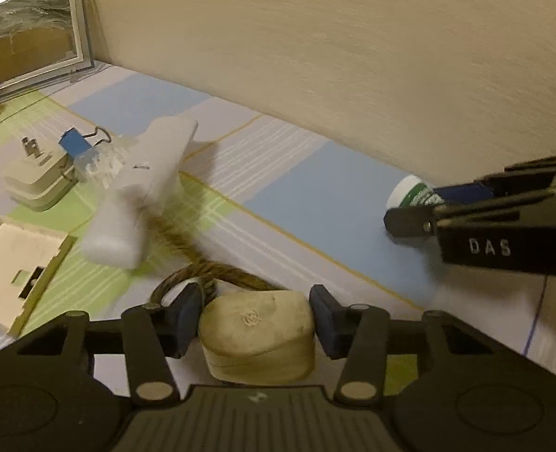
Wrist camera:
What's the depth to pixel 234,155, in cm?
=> It's 28.6 cm away.
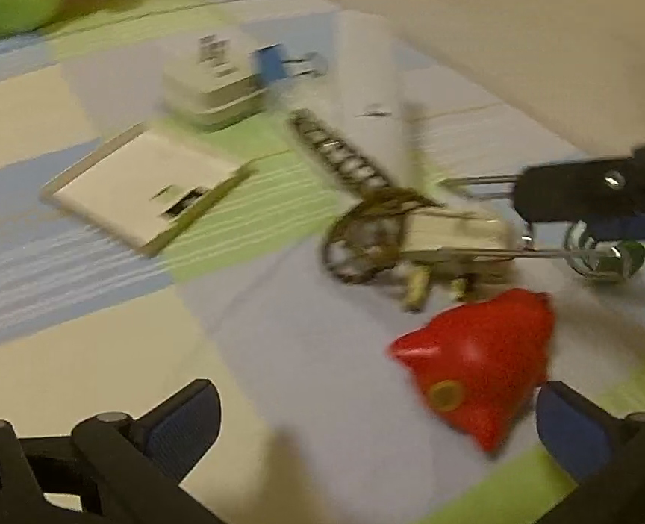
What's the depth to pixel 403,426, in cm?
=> It's 20.1 cm away.
